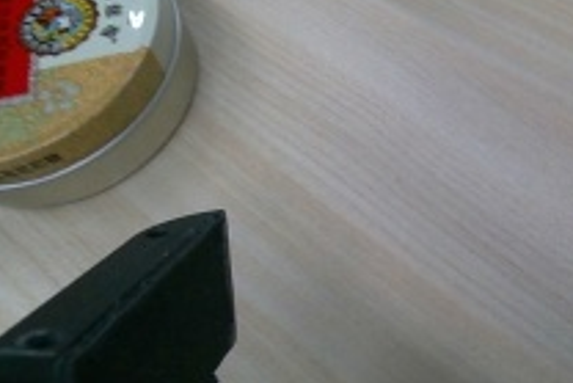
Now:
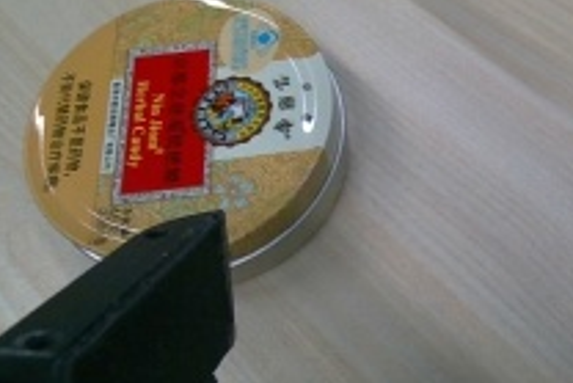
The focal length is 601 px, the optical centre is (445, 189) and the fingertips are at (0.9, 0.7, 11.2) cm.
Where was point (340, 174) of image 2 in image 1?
[183, 82]
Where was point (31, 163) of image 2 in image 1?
out of view
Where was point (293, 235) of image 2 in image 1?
[131, 139]
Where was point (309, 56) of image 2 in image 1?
out of view
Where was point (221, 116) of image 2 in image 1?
[47, 28]
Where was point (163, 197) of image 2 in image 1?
out of view
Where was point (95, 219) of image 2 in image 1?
out of view
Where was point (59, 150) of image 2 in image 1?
out of view
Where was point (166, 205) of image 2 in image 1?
out of view
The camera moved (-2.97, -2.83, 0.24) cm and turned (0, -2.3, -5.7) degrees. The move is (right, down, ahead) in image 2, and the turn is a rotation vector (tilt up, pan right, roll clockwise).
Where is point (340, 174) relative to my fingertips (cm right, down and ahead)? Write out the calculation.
Match in image 1: (183, 82)
Lens distortion: small
Without the rotation = (183, 82) rotated by (0, 2.3, 5.7) degrees = (223, 60)
Shift in x = 223 - 340 = -117 px
Pixels from centre = 223 - 445 = -222 px
Depth = (focal length * move right - pixels from centre * move ahead) / shift = (601 * (-2.97) - (-222) * 0.24) / (-117) = (-1784.97 - (-53.28)) / (-117) = -1731.69 / (-117) = 14.8 cm
Right of the camera = (x - centre x) * depth / focal length = (340 - 445) * 14.8 / 601 = -2.6 cm
Down from the camera = (y - centre y) * depth / focal length = (174 - 189) * 14.8 / 601 = -0.4 cm
Offset = (right, down, depth) - fingertips = (-2.6, -0.4, 14.8) - (0.9, 0.7, 11.2) = (-3.5, -1.1, 3.6) cm
Between the fingers? no
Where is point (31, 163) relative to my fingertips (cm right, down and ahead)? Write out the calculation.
Match in image 1: out of view, so can't triangulate
Estimated depth ~ 13.0 cm
Right of the camera = (x - centre x) * depth / focal length = (31 - 445) * 13.0 / 601 = -9.0 cm
Down from the camera = (y - centre y) * depth / focal length = (163 - 189) * 13.0 / 601 = -0.6 cm
Offset = (right, down, depth) - fingertips = (-9.0, -0.6, 13.0) - (0.9, 0.7, 11.2) = (-9.9, -1.3, 1.8) cm
Between the fingers? no
